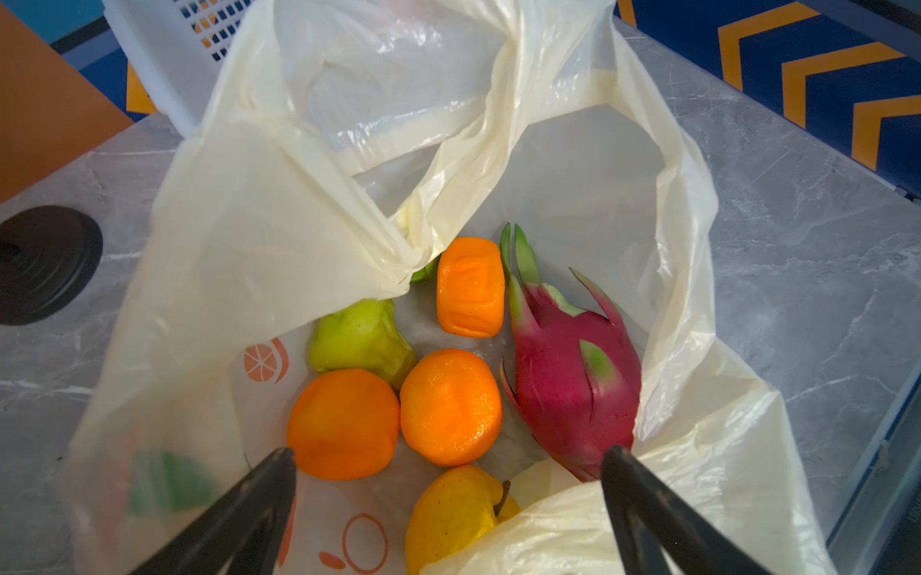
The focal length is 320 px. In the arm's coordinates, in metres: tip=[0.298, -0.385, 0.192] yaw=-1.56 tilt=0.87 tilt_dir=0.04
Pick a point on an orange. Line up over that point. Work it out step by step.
Orange: pixel (449, 394)
Where the gripper would land: (451, 445)
Gap right in the image ≈ -0.002 m
Gap up in the image ≈ 0.030 m
Image right, in the arm's axes = (cos(yaw), sin(yaw)) = (cos(-1.56), sin(-1.56)) = (0.011, -1.000)
Image up, in the arm's axes = (-sin(yaw), cos(yaw)) = (1.000, 0.011)
Move = gap right * image right + gap up * image up = -0.002 * (0.011, -1.000) + 0.030 * (1.000, 0.011) = (0.030, 0.002) m
New position = tip + move = (0.298, -0.385) + (0.030, 0.002) = (0.328, -0.383) m
Length of the move = sqrt(0.030^2 + 0.002^2) = 0.030 m
Lined up before the move (within 0.02 m)? 0.030 >= 0.02, so no
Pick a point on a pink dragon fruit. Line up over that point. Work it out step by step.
Pink dragon fruit: pixel (573, 396)
Where the gripper would land: (451, 445)
Gap right in the image ≈ 0.073 m
Gap up in the image ≈ 0.026 m
Image right, in the arm's axes = (cos(yaw), sin(yaw)) = (cos(-1.56), sin(-1.56)) = (0.011, -1.000)
Image up, in the arm's axes = (-sin(yaw), cos(yaw)) = (1.000, 0.011)
Move = gap right * image right + gap up * image up = 0.073 * (0.011, -1.000) + 0.026 * (1.000, 0.011) = (0.027, -0.073) m
New position = tip + move = (0.298, -0.385) + (0.027, -0.073) = (0.325, -0.458) m
Length of the move = sqrt(0.027^2 + (-0.073)^2) = 0.078 m
Lined up before the move (within 0.02 m)? 0.078 >= 0.02, so no
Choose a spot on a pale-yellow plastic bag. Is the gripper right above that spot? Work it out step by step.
Pale-yellow plastic bag: pixel (401, 124)
Where the gripper would land: (451, 445)
Gap right in the image ≈ -0.019 m
Gap up in the image ≈ 0.119 m
Image right, in the arm's axes = (cos(yaw), sin(yaw)) = (cos(-1.56), sin(-1.56)) = (0.011, -1.000)
Image up, in the arm's axes = (-sin(yaw), cos(yaw)) = (1.000, 0.011)
Move = gap right * image right + gap up * image up = -0.019 * (0.011, -1.000) + 0.119 * (1.000, 0.011) = (0.119, 0.020) m
New position = tip + move = (0.298, -0.385) + (0.119, 0.020) = (0.417, -0.365) m
Length of the move = sqrt(0.119^2 + 0.020^2) = 0.121 m
Lined up (within 0.02 m)? 0.121 >= 0.02, so no
